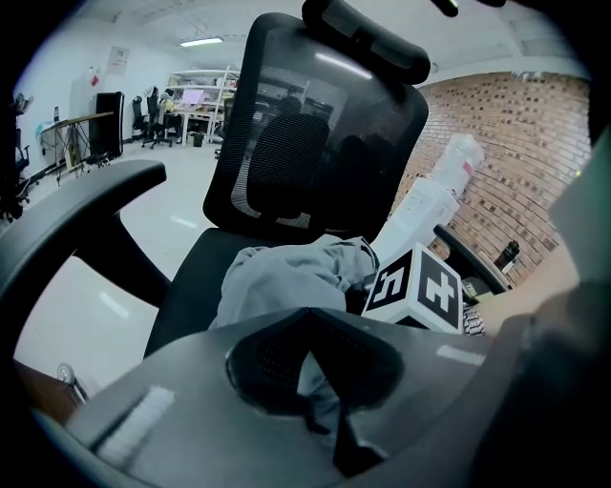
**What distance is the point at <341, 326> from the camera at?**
74 millimeters.

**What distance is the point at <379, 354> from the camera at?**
49 millimeters.

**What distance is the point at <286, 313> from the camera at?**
91 millimeters.

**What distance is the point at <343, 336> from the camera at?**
70 millimeters.

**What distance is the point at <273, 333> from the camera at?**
68 millimeters.

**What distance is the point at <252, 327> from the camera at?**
70 millimeters.

